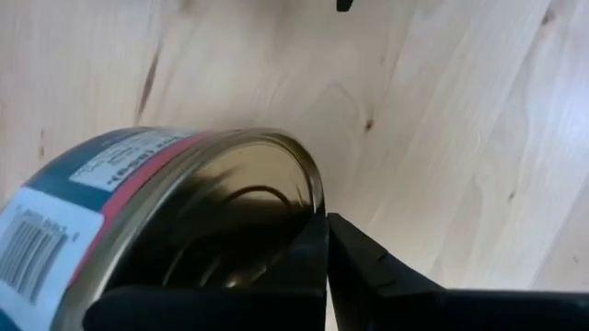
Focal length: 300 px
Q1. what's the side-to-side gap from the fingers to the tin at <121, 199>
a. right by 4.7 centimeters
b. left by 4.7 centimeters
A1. b

